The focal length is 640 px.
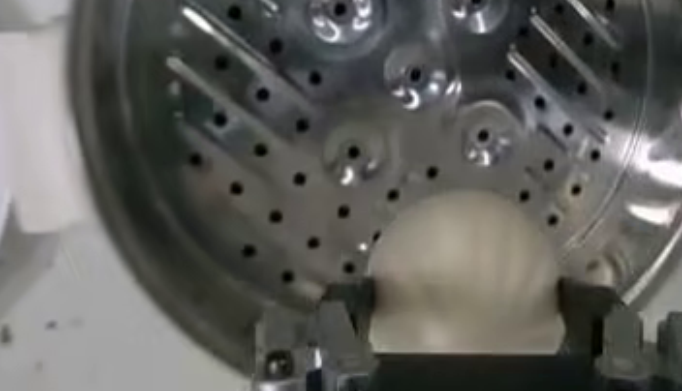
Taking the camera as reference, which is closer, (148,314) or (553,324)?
(553,324)

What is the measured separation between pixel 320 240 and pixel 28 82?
156 millimetres

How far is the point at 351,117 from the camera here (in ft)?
1.11

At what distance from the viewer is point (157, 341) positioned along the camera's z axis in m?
0.52

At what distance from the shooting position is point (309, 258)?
355 mm

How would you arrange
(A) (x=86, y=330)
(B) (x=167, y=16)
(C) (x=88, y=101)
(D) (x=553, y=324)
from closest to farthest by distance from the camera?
(D) (x=553, y=324)
(C) (x=88, y=101)
(B) (x=167, y=16)
(A) (x=86, y=330)

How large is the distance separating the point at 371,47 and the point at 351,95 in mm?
27

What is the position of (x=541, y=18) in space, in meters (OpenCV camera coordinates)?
(0.111, -0.098, 0.339)

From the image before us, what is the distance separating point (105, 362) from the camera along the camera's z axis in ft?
1.68

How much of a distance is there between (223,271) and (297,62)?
0.375 feet

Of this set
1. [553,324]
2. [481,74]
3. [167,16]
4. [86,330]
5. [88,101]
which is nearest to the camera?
[553,324]

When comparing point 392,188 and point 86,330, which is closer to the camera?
point 392,188

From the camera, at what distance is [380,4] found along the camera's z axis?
0.32 metres

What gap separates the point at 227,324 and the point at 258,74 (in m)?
0.12

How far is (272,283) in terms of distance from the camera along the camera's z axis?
355mm

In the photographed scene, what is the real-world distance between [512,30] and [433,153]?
81 millimetres

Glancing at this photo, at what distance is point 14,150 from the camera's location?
0.27m

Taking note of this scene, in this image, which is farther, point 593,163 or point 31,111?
point 593,163

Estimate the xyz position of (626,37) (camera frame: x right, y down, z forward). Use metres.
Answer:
(0.165, -0.091, 0.346)

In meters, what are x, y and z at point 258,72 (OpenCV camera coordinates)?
(-0.040, -0.061, 0.325)

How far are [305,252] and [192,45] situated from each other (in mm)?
121

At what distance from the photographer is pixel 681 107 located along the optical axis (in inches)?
12.97

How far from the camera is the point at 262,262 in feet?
1.16
